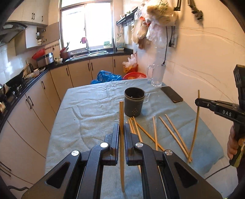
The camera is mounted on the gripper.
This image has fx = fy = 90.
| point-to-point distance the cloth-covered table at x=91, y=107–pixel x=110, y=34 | 190.9 cm. |
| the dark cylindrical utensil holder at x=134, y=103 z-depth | 34.2 cm. |
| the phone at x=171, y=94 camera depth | 51.8 cm. |
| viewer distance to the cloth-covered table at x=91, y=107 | 44.5 cm. |
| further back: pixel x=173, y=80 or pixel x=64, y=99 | Pixel x=173, y=80. |
